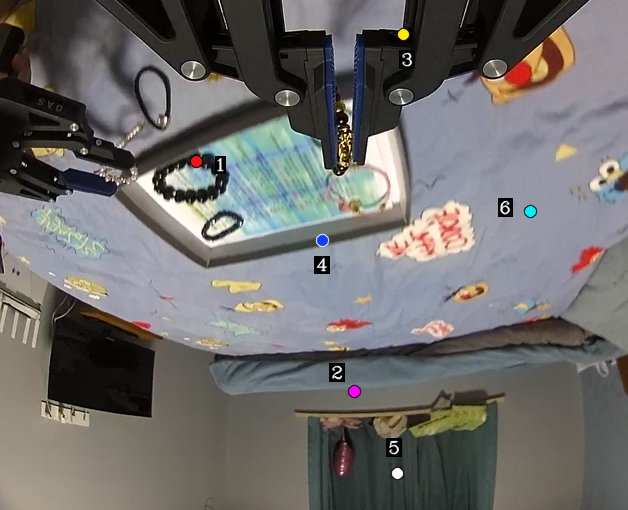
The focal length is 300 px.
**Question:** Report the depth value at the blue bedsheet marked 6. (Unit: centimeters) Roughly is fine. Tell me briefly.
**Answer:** Depth: 35 cm.

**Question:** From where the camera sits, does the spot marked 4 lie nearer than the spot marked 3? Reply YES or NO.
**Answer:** NO

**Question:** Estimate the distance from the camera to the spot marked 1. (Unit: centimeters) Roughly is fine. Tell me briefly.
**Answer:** The depth is 28 cm.

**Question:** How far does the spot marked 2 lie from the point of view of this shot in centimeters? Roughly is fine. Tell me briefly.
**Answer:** The camera is 221 cm from the spot marked 2.

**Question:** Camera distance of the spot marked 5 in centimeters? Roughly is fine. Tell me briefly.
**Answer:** It's roughly 223 cm from the lens.

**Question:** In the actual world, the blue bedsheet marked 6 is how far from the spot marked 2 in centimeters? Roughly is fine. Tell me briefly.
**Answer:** Around 218 cm, point to point.

